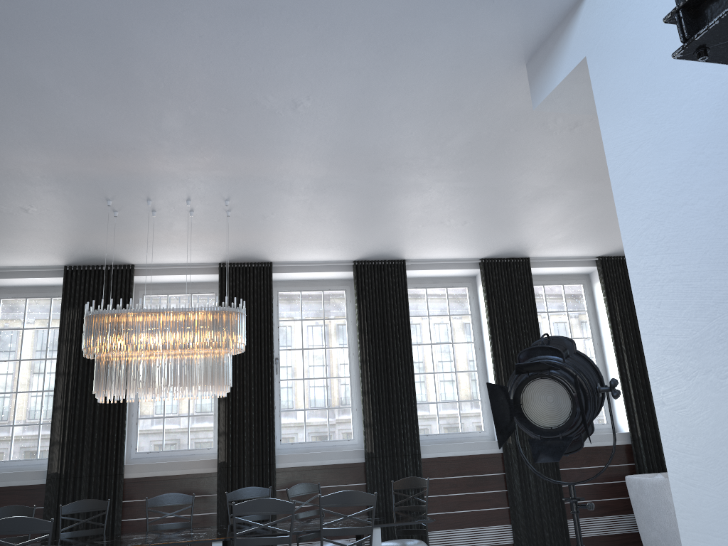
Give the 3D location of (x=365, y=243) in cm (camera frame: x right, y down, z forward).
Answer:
(2, -5, 674)

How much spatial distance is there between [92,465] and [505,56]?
552 cm

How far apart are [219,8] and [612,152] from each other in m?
2.00

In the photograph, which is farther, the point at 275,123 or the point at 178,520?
the point at 178,520

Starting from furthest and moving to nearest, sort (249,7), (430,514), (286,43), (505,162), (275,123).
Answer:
(430,514) > (505,162) > (275,123) > (286,43) > (249,7)

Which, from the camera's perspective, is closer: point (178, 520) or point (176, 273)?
point (178, 520)

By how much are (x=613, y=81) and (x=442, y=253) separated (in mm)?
4448

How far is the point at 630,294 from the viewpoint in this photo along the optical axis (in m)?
7.69

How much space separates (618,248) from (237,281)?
4.49 m

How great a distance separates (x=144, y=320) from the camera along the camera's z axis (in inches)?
194

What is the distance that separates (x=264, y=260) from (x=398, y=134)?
314cm

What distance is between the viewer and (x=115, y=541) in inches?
178

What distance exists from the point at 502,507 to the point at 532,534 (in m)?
0.40

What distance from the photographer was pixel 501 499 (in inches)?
268

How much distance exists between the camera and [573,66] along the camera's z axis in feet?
10.6

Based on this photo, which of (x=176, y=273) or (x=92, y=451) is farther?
(x=176, y=273)

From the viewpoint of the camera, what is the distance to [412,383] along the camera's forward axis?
7.01 meters

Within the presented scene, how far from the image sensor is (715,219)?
2.32m

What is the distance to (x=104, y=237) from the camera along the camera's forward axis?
608cm

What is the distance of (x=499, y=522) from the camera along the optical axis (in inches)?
265

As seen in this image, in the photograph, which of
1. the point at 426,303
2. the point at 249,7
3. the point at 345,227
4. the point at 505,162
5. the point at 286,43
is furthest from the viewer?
the point at 426,303

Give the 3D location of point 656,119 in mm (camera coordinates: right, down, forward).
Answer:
(1220, -536, 2626)

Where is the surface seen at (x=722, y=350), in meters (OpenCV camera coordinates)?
(1.29, 0.37, 2.27)
